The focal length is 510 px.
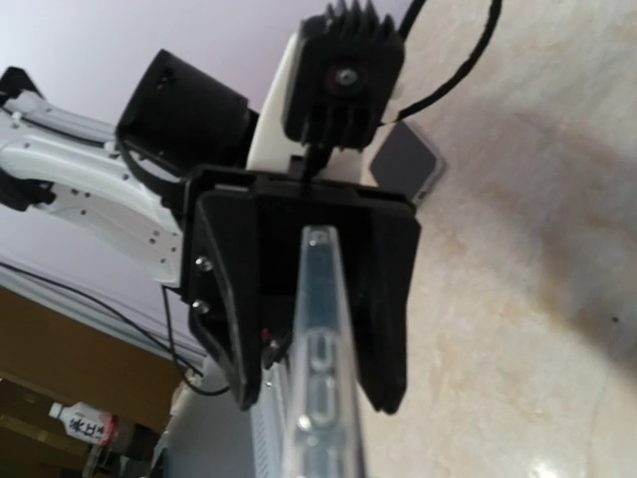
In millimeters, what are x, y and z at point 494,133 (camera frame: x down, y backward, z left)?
(-86, -395, -147)

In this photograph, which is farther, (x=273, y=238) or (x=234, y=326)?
(x=273, y=238)

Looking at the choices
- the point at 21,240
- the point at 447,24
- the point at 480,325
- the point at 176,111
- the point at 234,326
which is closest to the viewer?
the point at 234,326

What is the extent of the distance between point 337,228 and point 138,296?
76.0 centimetres

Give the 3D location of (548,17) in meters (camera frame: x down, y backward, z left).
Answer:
(-0.189, -0.389, -0.200)

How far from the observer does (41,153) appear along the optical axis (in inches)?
13.99

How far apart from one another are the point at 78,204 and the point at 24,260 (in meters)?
0.447

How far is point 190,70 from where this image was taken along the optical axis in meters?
0.259

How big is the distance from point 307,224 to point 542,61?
284 millimetres

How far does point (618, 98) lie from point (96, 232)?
0.482m

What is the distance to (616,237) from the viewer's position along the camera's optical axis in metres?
0.242

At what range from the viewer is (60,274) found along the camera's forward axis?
84.5 centimetres

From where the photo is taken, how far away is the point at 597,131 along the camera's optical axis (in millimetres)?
285

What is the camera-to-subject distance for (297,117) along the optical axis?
7.09 inches

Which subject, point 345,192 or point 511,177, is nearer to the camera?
point 345,192

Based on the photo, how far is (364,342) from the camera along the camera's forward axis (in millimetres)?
194

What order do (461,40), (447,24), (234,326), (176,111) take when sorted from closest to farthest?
(234,326)
(176,111)
(461,40)
(447,24)

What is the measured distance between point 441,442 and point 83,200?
1.299ft

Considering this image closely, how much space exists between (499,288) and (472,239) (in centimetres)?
5.8

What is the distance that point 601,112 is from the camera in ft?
0.946

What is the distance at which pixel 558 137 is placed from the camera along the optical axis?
0.317 meters

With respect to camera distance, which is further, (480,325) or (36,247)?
(36,247)

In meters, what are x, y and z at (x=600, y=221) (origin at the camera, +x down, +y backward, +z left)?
(-0.010, -0.257, -0.158)
